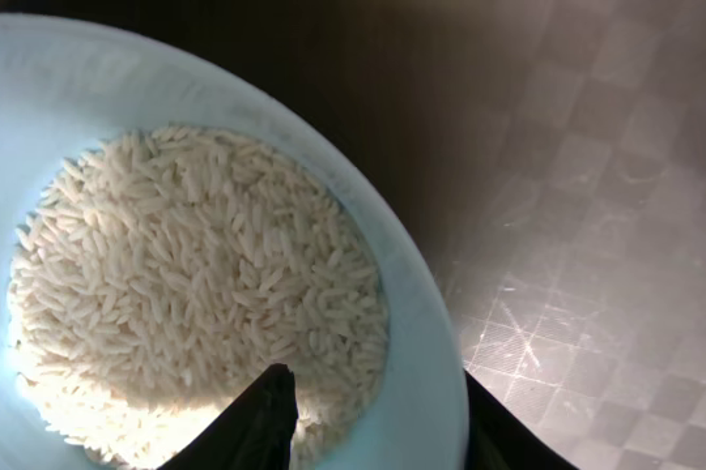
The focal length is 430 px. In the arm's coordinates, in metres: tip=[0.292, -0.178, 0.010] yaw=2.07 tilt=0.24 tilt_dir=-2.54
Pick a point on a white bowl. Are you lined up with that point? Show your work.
White bowl: at (52, 82)
Going straight down, the gripper lands at: (357, 373)
Gap right in the picture ≈ -0.059 m
Gap up in the picture ≈ 0.064 m
Picture right, in the arm's axes = (cos(yaw), sin(yaw)) = (cos(2.07), sin(2.07)) = (-0.479, 0.878)
Picture up, in the arm's axes = (-sin(yaw), cos(yaw)) = (-0.878, -0.479)
Move = gap right × picture right + gap up × picture up = -0.059 × (-0.479, 0.878) + 0.064 × (-0.878, -0.479) = (-0.028, -0.082) m
Target = tip + move = (0.292, -0.178) + (-0.028, -0.082) = (0.264, -0.260) m
Distance to move = √((-0.028)² + (-0.082)²) = 0.087 m
Lined up (within 0.02 m)? 0.087 ≥ 0.02, so no
